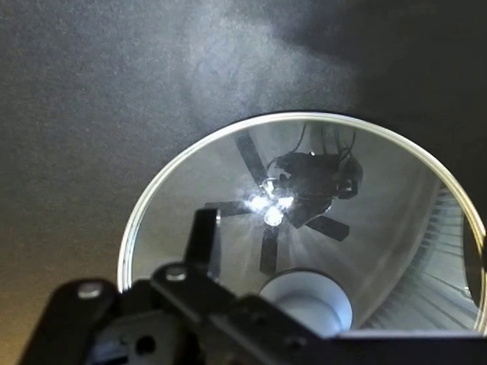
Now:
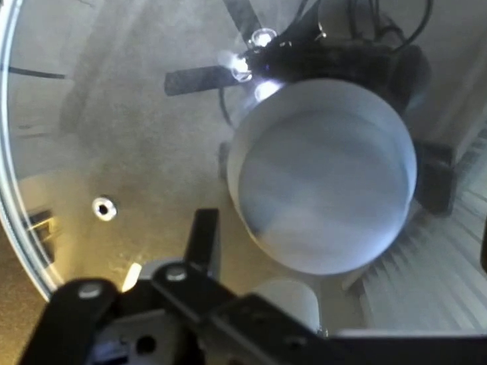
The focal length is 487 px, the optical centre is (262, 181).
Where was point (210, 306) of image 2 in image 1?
on the gripper
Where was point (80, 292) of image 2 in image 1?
on the gripper
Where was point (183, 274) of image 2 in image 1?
on the gripper
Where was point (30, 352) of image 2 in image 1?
on the gripper
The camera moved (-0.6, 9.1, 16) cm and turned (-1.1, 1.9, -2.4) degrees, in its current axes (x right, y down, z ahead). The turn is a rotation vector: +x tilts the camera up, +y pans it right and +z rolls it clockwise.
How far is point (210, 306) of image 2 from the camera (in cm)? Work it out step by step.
Same point in image 1: it moves with the camera, so can't triangulate
Depth by eye ≈ 10.0 cm
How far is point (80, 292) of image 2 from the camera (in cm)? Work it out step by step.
Same point in image 1: it moves with the camera, so can't triangulate
Depth by eye ≈ 10.5 cm
